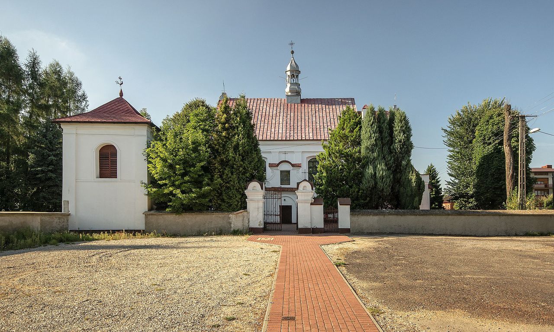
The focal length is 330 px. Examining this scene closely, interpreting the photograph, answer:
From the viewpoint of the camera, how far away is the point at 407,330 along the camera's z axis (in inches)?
182

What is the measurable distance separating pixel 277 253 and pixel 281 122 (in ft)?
66.6

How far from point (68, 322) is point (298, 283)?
4184mm

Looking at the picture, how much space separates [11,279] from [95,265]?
1889 mm

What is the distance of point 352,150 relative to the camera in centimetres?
2041

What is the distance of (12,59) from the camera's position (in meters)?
27.0

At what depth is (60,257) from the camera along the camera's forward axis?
10.4 metres

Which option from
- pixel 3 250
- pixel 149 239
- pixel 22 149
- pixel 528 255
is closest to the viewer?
pixel 528 255

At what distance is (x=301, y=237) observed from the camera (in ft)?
51.2

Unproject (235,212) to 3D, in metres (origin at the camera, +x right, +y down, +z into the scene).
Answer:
(-2.19, 2.46, 17.36)

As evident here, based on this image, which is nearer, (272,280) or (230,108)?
(272,280)

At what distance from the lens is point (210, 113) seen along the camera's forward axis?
19.8 metres

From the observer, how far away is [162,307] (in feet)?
18.2

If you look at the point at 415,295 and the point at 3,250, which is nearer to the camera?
the point at 415,295

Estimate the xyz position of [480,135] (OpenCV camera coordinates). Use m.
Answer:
(19.05, -2.90, 30.72)

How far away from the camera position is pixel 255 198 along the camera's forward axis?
710 inches

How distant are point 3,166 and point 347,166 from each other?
2689 cm

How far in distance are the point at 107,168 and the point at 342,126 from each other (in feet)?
48.8

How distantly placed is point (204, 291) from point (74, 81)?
118 feet

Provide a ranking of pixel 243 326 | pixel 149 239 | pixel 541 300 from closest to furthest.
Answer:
pixel 243 326 → pixel 541 300 → pixel 149 239

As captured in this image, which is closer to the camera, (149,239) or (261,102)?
(149,239)

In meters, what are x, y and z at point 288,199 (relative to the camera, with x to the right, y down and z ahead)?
(1.01, 2.85, 27.94)

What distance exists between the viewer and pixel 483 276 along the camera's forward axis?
759cm
